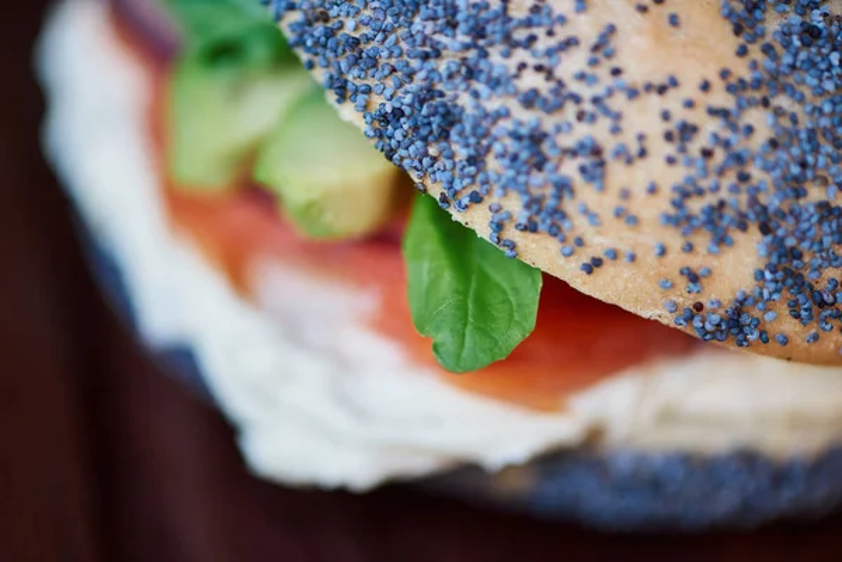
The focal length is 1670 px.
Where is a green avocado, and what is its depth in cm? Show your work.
Position in the image: (229, 104)
Edges: (180, 187), (275, 28)
Size in the image = √((275 − 180)² + (187 − 28)²) = 185 px
Real size ≈ 2.2 cm
Distance = focal length × real size / size in the image = 1670 × 2.2 / 185 = 19.9 cm
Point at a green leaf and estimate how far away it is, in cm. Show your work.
Position in the image: (466, 291)
Edges: (414, 205), (505, 356)
Size in the image = √((505 − 414)² + (356 − 205)²) = 176 px
Real size ≈ 1.7 cm
Distance = focal length × real size / size in the image = 1670 × 1.7 / 176 = 16.1 cm
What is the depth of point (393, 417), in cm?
18.4
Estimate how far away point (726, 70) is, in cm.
15.3
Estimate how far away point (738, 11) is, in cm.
15.5
